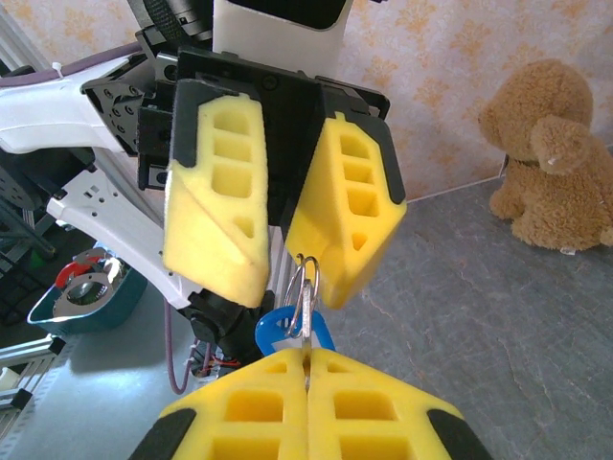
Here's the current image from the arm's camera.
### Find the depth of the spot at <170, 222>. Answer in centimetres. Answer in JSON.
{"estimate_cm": 9.9}

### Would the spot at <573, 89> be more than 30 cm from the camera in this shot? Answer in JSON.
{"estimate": true}

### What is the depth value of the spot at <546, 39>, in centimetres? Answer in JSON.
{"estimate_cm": 56.7}

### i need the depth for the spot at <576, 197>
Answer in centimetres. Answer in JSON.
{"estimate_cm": 43.7}

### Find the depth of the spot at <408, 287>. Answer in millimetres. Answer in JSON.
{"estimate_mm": 542}

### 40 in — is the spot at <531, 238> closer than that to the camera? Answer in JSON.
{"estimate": true}

